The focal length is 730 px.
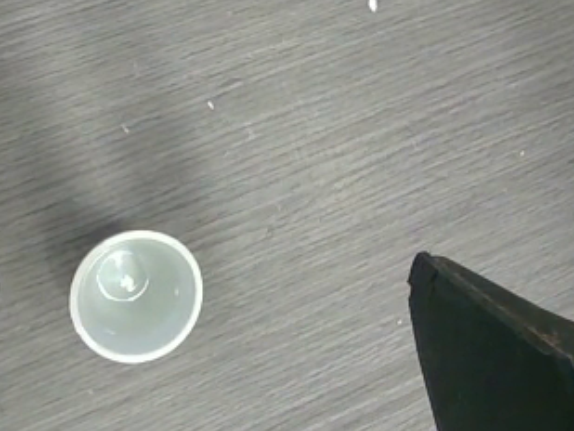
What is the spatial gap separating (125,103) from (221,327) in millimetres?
98

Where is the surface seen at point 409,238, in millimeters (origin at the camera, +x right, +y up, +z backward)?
(52, -10, -321)

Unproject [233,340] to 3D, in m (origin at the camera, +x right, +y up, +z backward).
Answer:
(-0.022, -0.051, -0.298)

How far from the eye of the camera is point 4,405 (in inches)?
10.60

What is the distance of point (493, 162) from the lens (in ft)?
1.085

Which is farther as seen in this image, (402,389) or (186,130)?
(402,389)

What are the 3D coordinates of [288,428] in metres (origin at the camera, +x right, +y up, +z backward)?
(0.000, -0.089, -0.311)

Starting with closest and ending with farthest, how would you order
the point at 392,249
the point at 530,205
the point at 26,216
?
the point at 26,216, the point at 392,249, the point at 530,205

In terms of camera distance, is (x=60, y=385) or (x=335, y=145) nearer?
(x=60, y=385)

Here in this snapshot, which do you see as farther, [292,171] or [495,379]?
[292,171]

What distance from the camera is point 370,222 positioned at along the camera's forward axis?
31.3 centimetres

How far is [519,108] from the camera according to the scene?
0.332 m

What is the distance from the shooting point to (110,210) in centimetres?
27.5

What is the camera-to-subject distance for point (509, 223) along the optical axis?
0.337 m

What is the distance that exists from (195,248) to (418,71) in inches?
4.74

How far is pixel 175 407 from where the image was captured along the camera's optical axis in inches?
11.53

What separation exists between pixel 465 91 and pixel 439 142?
25mm

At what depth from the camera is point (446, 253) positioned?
0.328m

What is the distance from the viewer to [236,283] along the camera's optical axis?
0.296m

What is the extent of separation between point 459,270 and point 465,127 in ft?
0.656

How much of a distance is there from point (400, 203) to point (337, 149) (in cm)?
3.7

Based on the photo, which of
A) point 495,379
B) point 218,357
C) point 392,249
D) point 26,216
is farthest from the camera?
point 392,249
